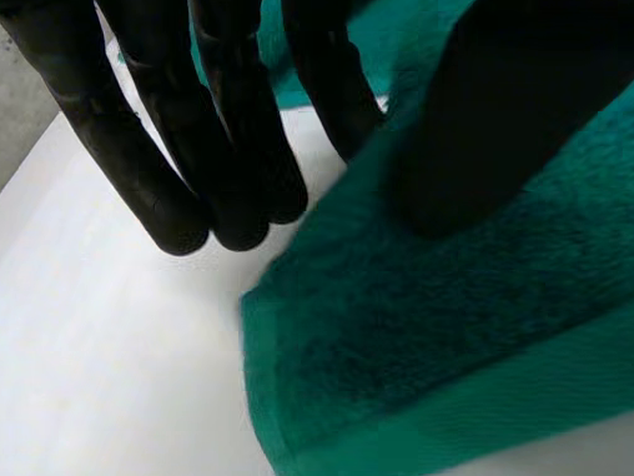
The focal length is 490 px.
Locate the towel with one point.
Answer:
(498,326)

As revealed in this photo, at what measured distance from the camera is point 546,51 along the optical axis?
64 mm

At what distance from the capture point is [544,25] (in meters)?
0.06

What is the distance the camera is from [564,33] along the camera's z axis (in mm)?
62

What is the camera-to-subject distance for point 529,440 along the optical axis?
9.4cm
